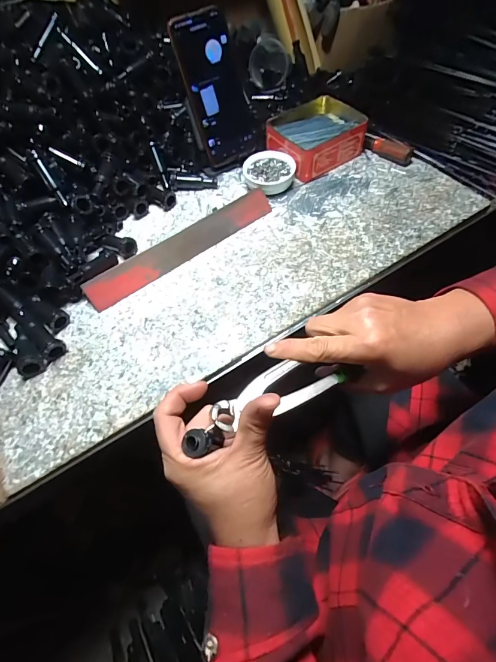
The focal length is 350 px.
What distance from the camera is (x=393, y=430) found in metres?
0.48

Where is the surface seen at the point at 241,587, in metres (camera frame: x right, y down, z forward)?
(-0.004, 0.163, 0.220)

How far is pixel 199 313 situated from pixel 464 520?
29.5cm

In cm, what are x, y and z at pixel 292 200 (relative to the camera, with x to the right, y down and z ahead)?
(6.3, -18.4, 49.0)

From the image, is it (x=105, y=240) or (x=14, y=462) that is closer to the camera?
(x=14, y=462)

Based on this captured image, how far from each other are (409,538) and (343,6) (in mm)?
803

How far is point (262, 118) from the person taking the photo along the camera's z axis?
539 mm

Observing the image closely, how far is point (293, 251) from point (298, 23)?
0.48m

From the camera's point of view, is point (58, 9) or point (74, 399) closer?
point (74, 399)

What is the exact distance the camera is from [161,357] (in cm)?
36.8

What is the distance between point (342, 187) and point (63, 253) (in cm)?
38.0

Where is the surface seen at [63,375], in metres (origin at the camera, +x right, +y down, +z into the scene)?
(-0.194, 0.047, 0.365)

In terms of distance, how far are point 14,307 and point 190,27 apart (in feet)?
1.30

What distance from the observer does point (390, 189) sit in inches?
19.21

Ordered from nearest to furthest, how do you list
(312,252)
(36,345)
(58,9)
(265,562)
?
(265,562) → (36,345) → (312,252) → (58,9)

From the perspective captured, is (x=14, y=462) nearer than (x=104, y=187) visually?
Yes

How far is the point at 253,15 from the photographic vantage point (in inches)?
26.07

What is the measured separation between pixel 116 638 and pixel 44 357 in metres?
0.91

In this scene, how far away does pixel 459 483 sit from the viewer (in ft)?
0.70

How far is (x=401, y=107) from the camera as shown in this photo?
0.54 metres

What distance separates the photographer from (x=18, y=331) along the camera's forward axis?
1.266 ft

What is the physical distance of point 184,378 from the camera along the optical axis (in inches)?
13.89

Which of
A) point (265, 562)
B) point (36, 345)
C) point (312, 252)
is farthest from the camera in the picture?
point (312, 252)
